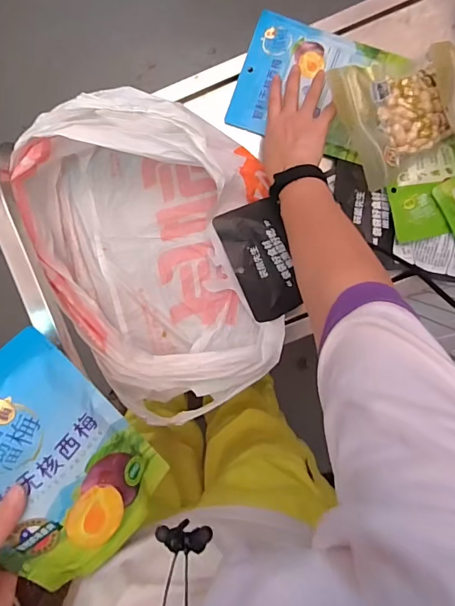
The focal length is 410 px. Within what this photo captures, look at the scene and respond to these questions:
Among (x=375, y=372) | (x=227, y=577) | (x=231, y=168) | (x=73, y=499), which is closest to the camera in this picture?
(x=375, y=372)

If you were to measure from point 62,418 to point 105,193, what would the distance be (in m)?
0.336

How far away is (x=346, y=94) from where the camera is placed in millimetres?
474

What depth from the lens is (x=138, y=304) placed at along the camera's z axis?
599 mm

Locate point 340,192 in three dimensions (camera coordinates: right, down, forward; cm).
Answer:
(15.4, -15.7, 57.0)

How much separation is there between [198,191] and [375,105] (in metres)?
0.253

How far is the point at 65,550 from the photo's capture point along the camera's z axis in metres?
0.398

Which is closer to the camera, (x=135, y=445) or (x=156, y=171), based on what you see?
(x=135, y=445)

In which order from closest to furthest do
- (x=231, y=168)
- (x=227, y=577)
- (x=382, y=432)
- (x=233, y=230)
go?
1. (x=382, y=432)
2. (x=227, y=577)
3. (x=231, y=168)
4. (x=233, y=230)

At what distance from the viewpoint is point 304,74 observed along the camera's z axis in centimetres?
53.9

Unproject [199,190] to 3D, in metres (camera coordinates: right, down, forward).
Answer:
(-0.041, -0.167, 0.579)

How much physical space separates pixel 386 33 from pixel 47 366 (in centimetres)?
60.5

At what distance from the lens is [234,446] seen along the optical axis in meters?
0.753

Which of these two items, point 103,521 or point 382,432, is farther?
point 103,521

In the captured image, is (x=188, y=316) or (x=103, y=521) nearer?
(x=103, y=521)

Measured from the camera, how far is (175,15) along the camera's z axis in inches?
51.19

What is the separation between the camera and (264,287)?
0.566 m

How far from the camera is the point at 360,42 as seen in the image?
0.535 meters

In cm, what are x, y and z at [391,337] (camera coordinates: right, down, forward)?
(10.1, 1.8, 27.5)

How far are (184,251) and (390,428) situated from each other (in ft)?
1.337

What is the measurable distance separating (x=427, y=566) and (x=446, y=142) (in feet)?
1.725

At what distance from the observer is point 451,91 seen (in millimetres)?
474

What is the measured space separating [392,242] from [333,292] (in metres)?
0.294
